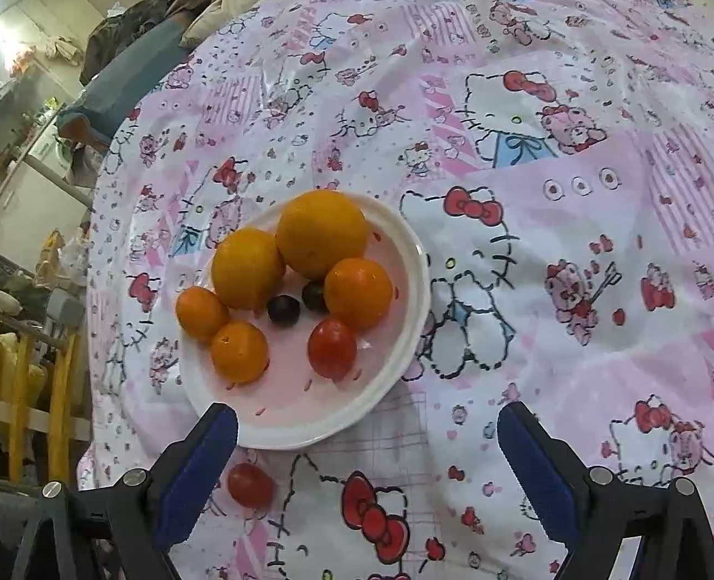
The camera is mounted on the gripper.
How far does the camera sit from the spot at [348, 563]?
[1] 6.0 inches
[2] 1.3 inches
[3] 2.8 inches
1
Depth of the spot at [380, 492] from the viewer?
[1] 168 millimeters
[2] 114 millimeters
1
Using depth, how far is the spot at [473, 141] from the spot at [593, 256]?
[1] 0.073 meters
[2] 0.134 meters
2
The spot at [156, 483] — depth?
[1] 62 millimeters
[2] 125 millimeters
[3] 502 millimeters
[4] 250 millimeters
1
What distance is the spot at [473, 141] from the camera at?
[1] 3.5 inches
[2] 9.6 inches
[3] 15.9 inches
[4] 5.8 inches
2
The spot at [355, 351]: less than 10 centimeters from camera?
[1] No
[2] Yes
1
